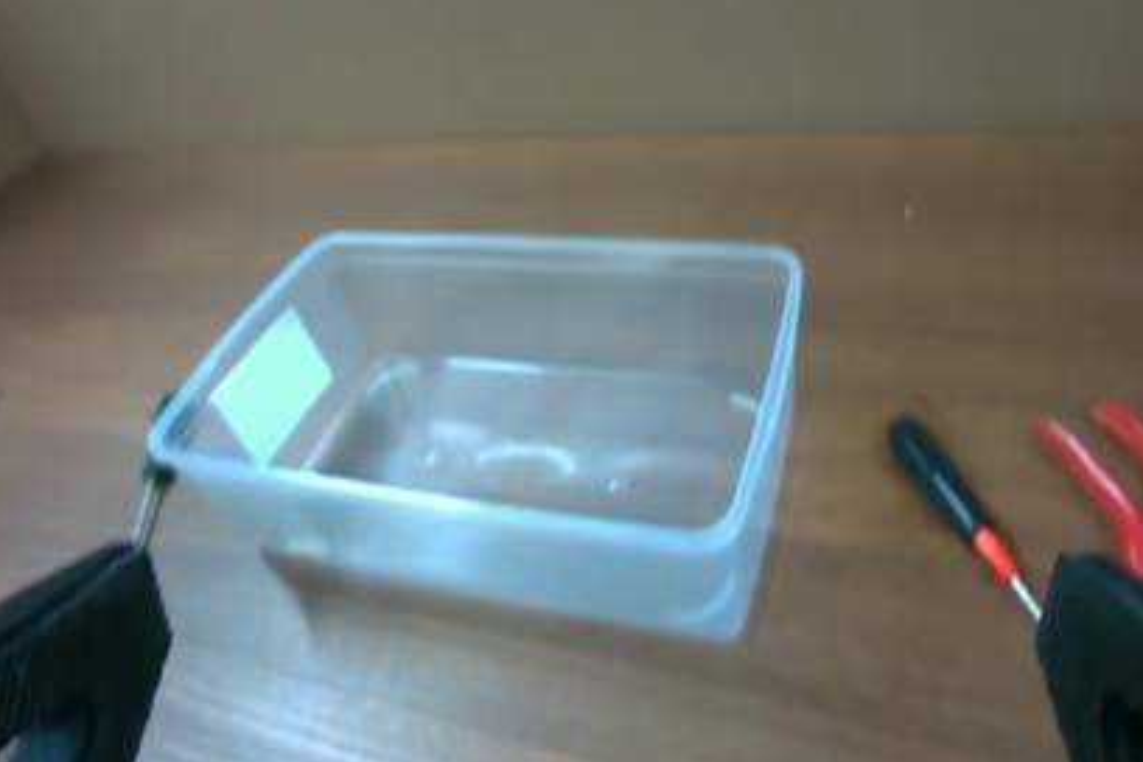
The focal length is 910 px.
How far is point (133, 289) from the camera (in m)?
0.773
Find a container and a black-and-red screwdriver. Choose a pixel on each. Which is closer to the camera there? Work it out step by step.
Container: at (480, 418), depth ≈ 56.3 cm
Black-and-red screwdriver: at (914, 446), depth ≈ 45.8 cm
Depths: 45.8 < 56.3
Closer to the camera: black-and-red screwdriver
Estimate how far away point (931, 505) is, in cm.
44.9
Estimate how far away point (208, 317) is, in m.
0.717
